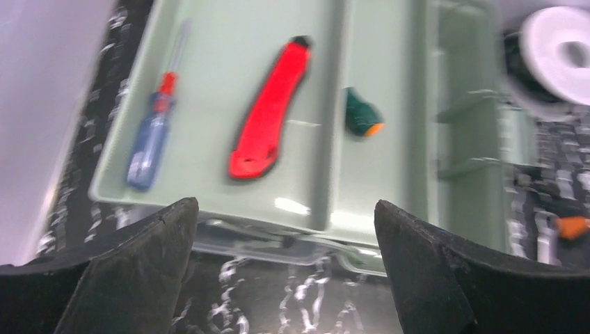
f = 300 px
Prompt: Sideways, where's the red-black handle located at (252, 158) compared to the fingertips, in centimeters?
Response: Roughly 2.7 cm left.

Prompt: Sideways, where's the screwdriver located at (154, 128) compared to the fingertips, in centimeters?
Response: Roughly 10.9 cm left.

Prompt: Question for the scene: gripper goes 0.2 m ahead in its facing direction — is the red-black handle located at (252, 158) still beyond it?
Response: nope

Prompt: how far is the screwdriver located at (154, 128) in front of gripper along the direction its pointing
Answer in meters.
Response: Around 0.104 m to go.

